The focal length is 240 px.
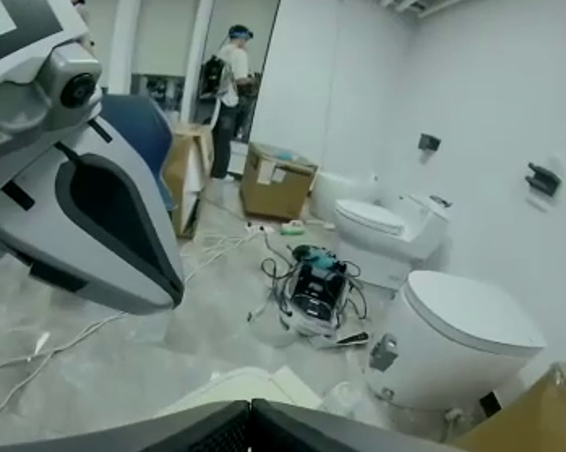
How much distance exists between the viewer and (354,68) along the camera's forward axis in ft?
9.225

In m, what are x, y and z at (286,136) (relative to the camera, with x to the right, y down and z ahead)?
(0.053, -1.135, 3.149)

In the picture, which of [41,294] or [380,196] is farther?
[380,196]

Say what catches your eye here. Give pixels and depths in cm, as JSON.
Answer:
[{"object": "person", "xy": [232, 65], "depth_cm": 243.7}, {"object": "lid", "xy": [232, 389], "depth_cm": 37.2}]

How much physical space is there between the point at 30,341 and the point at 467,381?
1.768 metres

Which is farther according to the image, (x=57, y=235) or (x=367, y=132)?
(x=367, y=132)

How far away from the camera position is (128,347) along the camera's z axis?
759 mm

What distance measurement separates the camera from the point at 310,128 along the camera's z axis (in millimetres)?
3105

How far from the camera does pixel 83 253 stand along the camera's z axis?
8.2 centimetres

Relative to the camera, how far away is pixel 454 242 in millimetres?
1596

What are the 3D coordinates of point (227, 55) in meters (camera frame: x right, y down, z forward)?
(-0.528, -1.834, 2.420)

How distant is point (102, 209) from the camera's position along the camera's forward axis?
12.8 centimetres

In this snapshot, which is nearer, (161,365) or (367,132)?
(161,365)

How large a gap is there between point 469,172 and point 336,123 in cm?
181.6

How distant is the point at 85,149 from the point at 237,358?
970 mm

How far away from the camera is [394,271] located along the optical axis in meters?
1.722

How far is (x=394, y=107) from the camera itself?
2872 millimetres

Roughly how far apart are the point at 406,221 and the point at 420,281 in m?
0.969
